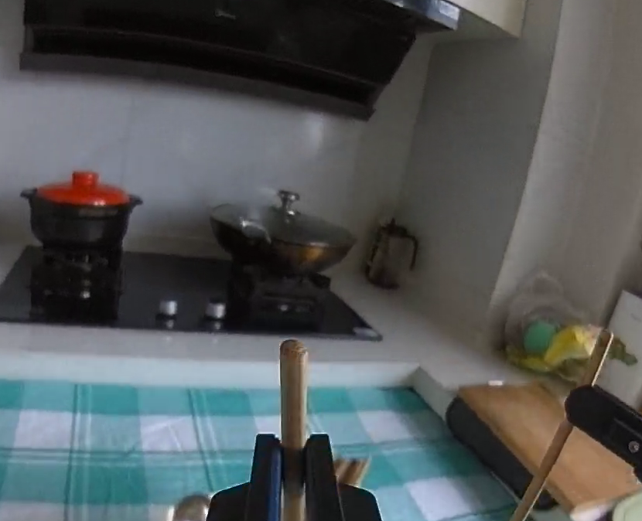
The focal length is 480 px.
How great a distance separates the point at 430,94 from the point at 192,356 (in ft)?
3.302

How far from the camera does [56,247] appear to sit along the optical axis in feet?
2.701

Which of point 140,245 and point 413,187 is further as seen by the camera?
point 413,187

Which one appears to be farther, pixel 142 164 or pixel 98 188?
pixel 142 164

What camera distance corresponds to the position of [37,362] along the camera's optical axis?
0.601m

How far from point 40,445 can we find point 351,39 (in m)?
1.025

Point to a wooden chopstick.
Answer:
(292, 434)

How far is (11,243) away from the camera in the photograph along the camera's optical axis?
3.288 feet

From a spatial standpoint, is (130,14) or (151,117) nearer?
(130,14)

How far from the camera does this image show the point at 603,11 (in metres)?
0.901

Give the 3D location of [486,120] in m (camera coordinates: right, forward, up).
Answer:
(0.403, 1.091, 0.349)

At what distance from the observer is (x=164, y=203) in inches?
46.31

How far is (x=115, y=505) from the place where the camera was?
0.446m

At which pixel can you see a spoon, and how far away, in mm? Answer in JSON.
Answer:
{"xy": [189, 513], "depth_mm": 331}

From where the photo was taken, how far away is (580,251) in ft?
3.302

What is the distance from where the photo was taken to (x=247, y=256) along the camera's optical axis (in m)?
0.940

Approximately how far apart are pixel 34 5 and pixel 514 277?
47.34 inches

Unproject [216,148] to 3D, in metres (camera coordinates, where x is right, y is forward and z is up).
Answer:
(-0.263, 1.187, 0.291)

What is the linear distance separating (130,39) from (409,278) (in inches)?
36.96
